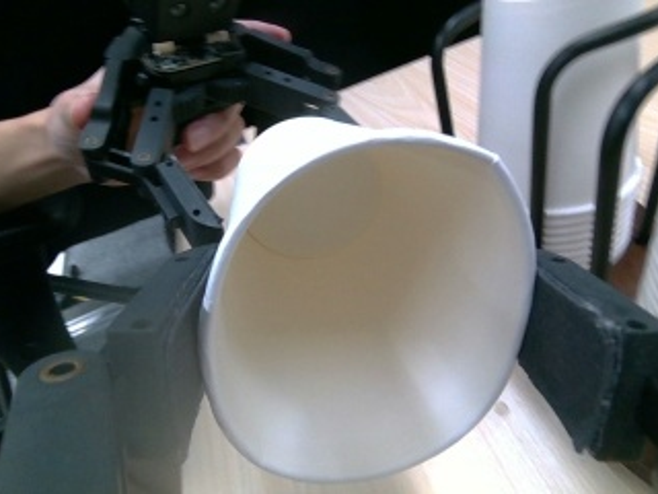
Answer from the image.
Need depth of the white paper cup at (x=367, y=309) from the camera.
approximately 14.8 centimetres
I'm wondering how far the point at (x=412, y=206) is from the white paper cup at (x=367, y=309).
approximately 3.8 centimetres
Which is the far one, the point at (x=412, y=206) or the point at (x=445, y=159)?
the point at (x=412, y=206)
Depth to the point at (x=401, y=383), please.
approximately 11.5 centimetres
